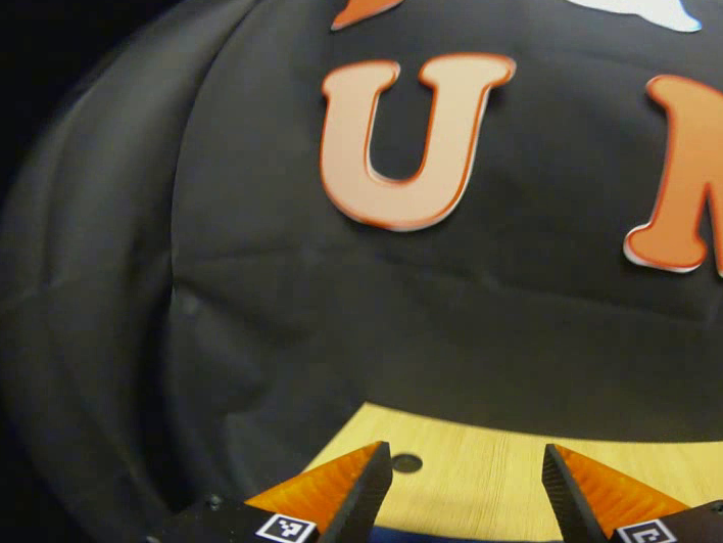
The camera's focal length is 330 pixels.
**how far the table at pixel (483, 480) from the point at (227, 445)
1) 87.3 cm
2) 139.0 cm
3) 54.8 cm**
3

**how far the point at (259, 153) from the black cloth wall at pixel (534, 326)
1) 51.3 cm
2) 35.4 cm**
1

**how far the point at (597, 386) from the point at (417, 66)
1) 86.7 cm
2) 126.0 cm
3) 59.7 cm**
3

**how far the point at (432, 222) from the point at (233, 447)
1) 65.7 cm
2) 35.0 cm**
1

